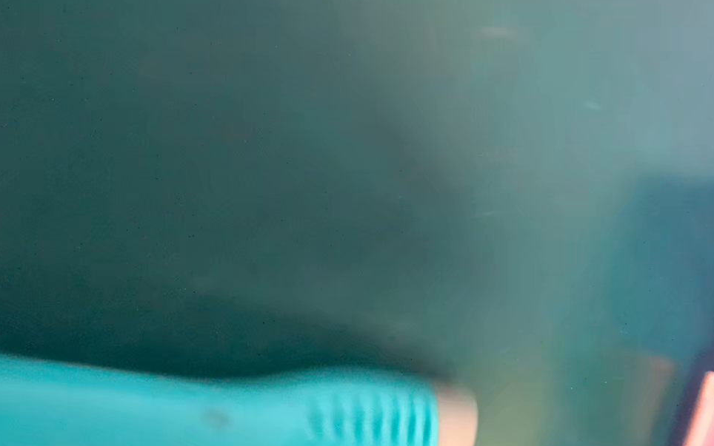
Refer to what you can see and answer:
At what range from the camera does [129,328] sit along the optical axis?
0.301 feet

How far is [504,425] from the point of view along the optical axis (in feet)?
0.47

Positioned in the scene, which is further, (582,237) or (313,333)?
(582,237)

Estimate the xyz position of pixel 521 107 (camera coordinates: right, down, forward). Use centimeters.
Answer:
(4.5, -2.9, 13.1)

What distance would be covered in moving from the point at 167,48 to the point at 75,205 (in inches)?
1.13

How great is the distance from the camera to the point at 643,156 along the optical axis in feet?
0.53

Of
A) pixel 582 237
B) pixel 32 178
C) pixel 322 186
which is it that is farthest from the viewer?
pixel 582 237

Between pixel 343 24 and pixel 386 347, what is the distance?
0.224ft

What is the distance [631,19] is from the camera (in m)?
0.15

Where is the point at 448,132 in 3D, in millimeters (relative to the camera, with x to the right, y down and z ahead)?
(23, -20, 121)

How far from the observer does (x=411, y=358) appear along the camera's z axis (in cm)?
12.3

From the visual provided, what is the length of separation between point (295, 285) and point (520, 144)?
0.07 metres

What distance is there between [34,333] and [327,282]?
51 millimetres

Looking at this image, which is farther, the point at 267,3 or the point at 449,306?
the point at 449,306

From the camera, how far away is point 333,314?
0.11 meters

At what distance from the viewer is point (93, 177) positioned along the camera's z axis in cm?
8.7

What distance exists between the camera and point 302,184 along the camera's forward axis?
0.10 metres

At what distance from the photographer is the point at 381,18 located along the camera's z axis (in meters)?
0.11

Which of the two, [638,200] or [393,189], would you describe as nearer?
[393,189]

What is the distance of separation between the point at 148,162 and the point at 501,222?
0.09 m

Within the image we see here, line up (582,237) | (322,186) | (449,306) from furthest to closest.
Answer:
1. (582,237)
2. (449,306)
3. (322,186)

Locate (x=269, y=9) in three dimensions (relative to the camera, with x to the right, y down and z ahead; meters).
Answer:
(-0.016, -0.037, 0.098)

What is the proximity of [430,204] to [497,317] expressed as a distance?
3.9cm
